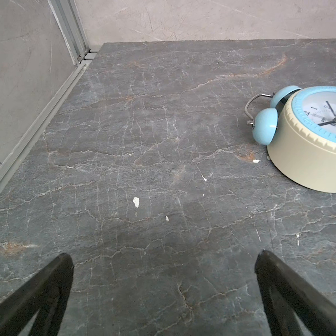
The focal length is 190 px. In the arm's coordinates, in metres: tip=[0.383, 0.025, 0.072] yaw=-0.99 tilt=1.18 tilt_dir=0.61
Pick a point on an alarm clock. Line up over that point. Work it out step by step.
Alarm clock: at (317, 162)
Spot straight below the gripper: (169, 289)
Gap right in the picture ≈ 0.124 m
Gap up in the picture ≈ 0.072 m
Picture right, in the arm's axes = (cos(yaw), sin(yaw)) = (cos(-0.99), sin(-0.99)) = (0.549, -0.836)
Picture up, in the arm's axes = (-sin(yaw), cos(yaw)) = (0.836, 0.549)
Move = gap right × picture right + gap up × picture up = 0.124 × (0.549, -0.836) + 0.072 × (0.836, 0.549) = (0.128, -0.064) m
New position = tip + move = (0.383, 0.025) + (0.128, -0.064) = (0.511, -0.039) m
Distance to move = √(0.128² + (-0.064)²) = 0.143 m
Lined up before the move (within 0.02 m)? 0.143 ≥ 0.02, so no
